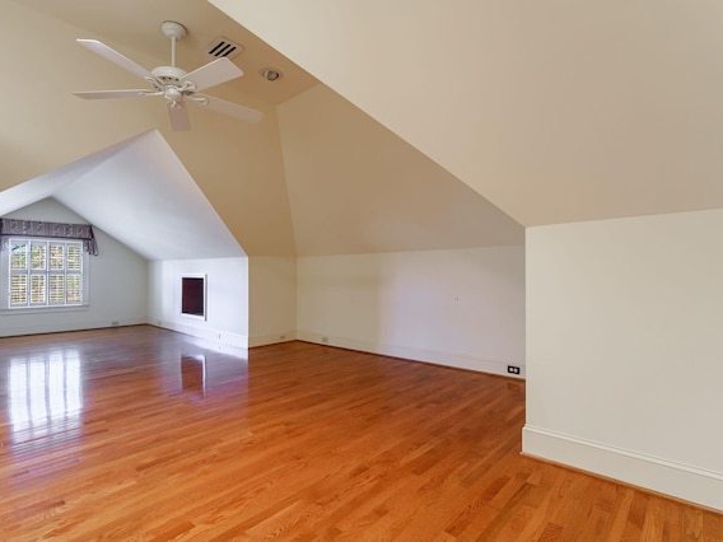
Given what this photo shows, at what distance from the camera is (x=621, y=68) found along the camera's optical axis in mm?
1523

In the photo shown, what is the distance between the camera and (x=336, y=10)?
1705mm

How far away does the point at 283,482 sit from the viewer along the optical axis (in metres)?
2.13

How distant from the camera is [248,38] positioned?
297 cm

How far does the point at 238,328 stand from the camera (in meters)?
6.09

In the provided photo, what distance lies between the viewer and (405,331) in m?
5.28

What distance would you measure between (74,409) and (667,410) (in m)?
4.36

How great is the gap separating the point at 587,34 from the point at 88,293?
30.6 feet

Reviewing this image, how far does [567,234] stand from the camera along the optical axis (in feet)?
7.87

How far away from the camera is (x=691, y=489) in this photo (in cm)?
200

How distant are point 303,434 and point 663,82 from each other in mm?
2839

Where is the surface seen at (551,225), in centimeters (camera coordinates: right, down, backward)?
(121, -29, -244)

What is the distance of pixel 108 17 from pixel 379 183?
9.05 feet

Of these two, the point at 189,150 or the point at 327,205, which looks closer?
the point at 189,150

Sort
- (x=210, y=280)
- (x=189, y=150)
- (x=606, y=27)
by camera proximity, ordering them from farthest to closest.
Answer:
(x=210, y=280) → (x=189, y=150) → (x=606, y=27)

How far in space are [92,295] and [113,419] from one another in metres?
6.18

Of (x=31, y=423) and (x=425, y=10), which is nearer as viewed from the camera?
(x=425, y=10)

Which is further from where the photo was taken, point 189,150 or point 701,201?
point 189,150

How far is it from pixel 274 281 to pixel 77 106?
12.0 ft

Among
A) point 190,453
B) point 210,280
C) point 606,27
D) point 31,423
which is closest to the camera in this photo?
point 606,27

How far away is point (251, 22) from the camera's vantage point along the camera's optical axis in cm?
194

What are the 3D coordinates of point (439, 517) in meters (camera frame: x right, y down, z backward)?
(0.38, 1.20, -1.84)

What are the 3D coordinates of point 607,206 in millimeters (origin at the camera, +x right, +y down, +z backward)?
(1393, -364, -2186)
